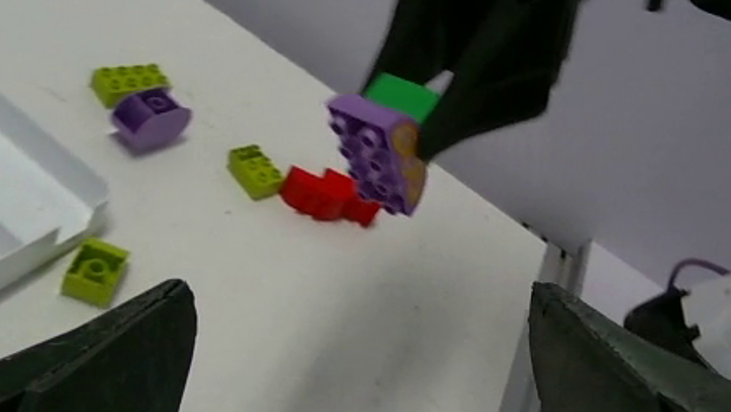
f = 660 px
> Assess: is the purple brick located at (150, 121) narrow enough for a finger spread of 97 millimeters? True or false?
True
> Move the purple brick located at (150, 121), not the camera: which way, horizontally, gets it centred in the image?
Right
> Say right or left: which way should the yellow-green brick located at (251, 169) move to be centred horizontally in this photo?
Right
